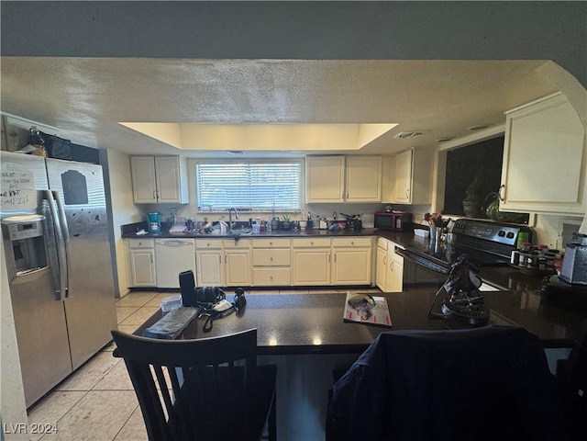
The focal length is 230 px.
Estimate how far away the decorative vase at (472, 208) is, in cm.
256.3
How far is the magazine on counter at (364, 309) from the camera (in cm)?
117.0
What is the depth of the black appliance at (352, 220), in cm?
399.6
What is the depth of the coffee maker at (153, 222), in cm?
389.8
